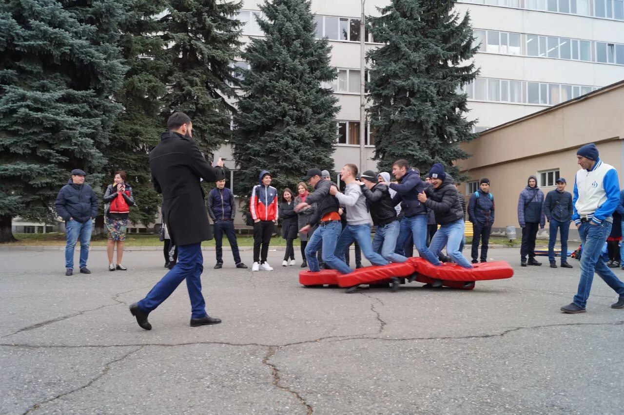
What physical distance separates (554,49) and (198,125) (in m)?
26.1

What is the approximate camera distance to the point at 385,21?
26000 millimetres

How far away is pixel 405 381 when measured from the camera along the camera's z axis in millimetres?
3586

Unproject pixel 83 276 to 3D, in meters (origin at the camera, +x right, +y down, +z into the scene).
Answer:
(-4.48, 1.36, 9.59)

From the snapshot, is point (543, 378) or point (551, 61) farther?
point (551, 61)

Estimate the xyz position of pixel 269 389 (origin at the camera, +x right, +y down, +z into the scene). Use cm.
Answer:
(-30, 128, 343)

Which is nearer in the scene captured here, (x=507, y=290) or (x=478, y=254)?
(x=507, y=290)

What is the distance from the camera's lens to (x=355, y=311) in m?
6.14

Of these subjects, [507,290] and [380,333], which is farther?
[507,290]

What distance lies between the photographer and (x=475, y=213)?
11.6 metres

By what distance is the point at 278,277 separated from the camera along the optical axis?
970cm

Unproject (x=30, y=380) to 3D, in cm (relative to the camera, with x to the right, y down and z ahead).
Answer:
(-207, 127, 361)

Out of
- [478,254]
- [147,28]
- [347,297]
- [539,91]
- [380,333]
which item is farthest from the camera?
[539,91]

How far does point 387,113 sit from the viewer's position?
25.8m

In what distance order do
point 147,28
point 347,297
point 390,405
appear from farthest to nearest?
point 147,28, point 347,297, point 390,405

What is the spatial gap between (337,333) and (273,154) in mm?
20090

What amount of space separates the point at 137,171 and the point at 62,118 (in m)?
4.94

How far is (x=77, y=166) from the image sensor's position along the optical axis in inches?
775

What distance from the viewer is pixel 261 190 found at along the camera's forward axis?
1084cm

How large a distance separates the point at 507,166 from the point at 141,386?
25.8 meters

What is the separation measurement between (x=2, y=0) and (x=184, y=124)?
56.8 ft

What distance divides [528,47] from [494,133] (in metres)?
11.4

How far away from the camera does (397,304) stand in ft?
21.7
